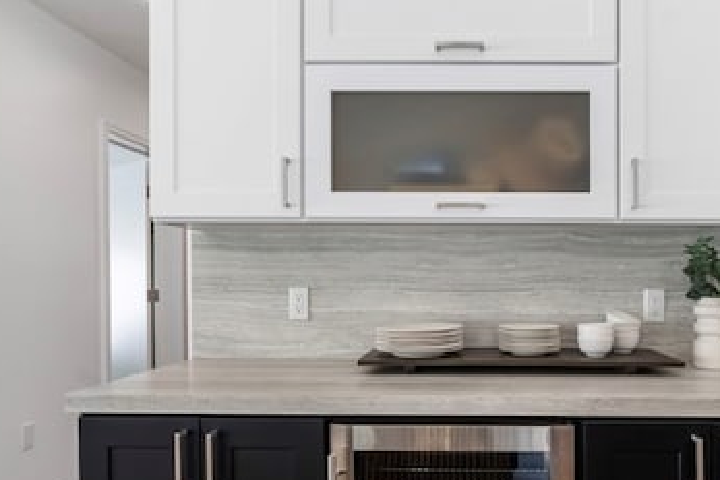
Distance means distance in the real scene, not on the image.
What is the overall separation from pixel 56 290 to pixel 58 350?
0.32 metres

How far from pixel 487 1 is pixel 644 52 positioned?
1.55 feet

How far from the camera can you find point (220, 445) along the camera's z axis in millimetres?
1613

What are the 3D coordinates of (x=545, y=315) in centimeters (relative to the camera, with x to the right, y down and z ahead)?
(64, 26, 219)

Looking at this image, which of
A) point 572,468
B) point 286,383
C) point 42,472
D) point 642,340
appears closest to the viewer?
point 572,468

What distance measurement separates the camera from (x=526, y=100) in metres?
1.89

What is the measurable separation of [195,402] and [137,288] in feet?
11.7

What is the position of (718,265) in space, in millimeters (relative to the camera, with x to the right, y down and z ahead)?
(1109, 77, 1892)

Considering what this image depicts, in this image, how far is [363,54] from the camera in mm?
1960

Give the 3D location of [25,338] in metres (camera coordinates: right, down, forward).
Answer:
(-1.63, 0.50, 3.56)

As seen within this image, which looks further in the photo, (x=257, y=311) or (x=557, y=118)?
(x=257, y=311)

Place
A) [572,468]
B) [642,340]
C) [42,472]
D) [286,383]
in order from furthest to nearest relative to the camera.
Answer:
[42,472], [642,340], [286,383], [572,468]

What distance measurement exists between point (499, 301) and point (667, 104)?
832 mm

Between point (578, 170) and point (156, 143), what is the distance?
123 cm

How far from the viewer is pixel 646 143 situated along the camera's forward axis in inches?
71.4

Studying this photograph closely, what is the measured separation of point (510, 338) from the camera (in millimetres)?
1948

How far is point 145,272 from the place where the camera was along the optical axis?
199 inches

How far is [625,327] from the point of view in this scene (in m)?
1.92

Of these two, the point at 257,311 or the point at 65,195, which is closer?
the point at 257,311

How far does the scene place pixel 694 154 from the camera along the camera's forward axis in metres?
1.79

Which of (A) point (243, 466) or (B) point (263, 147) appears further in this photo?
(B) point (263, 147)

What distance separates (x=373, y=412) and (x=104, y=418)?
650mm

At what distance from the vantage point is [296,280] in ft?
7.74
